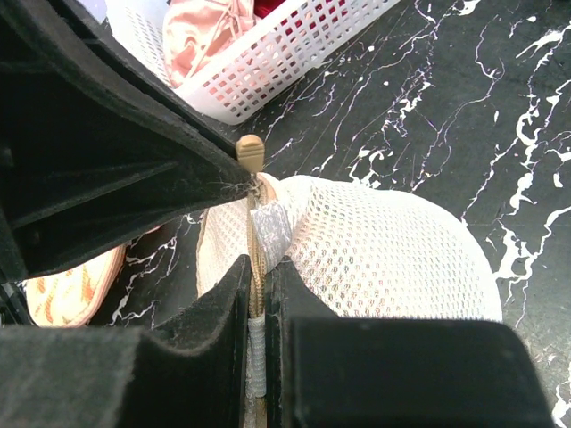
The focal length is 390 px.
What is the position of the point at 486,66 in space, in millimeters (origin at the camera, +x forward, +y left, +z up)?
(324, -169, 124)

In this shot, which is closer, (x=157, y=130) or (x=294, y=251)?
(x=157, y=130)

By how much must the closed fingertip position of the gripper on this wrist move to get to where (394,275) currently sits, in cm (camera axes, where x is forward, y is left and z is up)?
(2.3, -5.8, -0.9)

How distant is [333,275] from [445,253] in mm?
73

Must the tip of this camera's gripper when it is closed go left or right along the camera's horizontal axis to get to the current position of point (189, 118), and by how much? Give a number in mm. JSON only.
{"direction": "left", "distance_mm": 22}

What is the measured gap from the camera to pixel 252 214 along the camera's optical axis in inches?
5.17

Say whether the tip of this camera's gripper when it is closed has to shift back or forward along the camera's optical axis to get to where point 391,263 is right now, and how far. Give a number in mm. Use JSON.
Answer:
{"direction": "forward", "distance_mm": 26}

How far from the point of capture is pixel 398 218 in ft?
0.65

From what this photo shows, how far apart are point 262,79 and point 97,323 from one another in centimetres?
30.7

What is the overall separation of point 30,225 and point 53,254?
0.034ft

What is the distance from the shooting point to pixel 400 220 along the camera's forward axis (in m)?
0.20

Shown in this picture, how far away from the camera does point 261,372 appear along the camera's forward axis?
116mm

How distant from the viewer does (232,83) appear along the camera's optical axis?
35.1 centimetres

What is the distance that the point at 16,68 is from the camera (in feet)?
0.26

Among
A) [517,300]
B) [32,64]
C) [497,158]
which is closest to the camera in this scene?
[32,64]

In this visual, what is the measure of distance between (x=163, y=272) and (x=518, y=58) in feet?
1.23

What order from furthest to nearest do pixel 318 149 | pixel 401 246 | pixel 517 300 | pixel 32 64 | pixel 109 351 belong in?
1. pixel 318 149
2. pixel 517 300
3. pixel 401 246
4. pixel 32 64
5. pixel 109 351

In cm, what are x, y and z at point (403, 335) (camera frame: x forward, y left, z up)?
(3.3, -1.0, -1.1)

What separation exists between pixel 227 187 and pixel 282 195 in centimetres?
2.4

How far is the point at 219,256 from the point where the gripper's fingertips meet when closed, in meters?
0.04

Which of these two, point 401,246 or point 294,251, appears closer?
point 294,251

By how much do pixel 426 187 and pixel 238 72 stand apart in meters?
0.19

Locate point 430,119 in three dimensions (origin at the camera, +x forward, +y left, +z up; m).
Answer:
(0.329, -0.123, 0.080)

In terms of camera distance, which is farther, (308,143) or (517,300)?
(308,143)

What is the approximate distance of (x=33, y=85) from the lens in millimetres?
86

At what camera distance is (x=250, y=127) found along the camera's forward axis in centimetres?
41.7

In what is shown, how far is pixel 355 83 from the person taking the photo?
1.234 feet
